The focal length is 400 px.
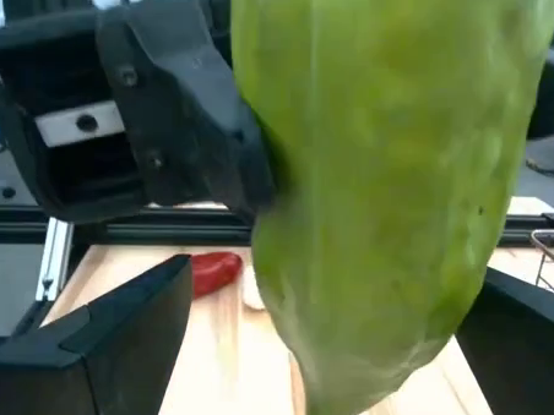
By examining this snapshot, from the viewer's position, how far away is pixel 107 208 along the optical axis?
0.13 meters

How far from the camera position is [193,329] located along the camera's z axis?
390mm

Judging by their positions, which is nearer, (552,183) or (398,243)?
(398,243)

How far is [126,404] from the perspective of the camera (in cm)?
7.2

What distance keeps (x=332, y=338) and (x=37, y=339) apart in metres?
0.05

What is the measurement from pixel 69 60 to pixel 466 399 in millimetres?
371

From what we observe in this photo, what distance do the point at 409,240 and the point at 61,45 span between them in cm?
10.7

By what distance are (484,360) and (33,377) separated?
0.09 metres

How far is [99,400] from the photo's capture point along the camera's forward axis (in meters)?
0.06

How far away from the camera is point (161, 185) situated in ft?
0.40

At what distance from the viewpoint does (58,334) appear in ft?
0.21

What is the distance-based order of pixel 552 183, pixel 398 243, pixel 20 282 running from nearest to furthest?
pixel 398 243
pixel 20 282
pixel 552 183

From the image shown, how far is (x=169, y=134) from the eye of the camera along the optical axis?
112 mm

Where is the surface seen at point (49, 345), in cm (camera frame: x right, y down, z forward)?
(-3.5, 2.1, 6.2)

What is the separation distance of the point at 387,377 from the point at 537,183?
3786 mm

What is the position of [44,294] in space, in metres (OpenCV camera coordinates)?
(-0.239, 0.090, 0.417)

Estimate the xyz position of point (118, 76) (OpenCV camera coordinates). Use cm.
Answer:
(-4.2, -3.5, 10.8)

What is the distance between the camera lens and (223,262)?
45.4 cm

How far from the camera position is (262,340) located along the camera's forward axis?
38.2cm

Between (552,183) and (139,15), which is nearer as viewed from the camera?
(139,15)

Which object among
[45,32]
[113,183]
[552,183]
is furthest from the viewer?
[552,183]

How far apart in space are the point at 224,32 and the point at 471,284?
0.11 meters

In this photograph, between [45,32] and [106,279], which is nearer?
[45,32]
